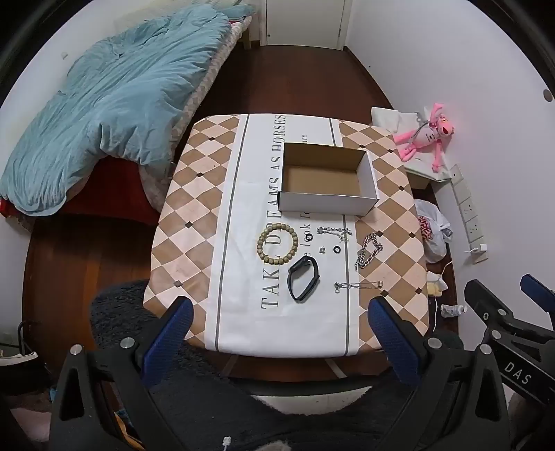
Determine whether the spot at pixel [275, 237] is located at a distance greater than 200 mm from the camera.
yes
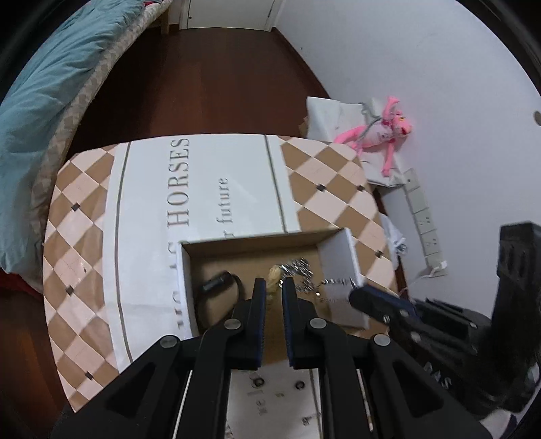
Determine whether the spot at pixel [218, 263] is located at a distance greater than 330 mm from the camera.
no
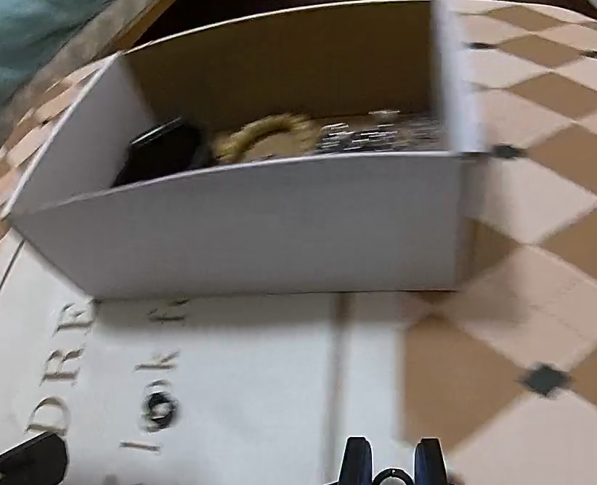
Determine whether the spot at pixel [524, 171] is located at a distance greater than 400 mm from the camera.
no
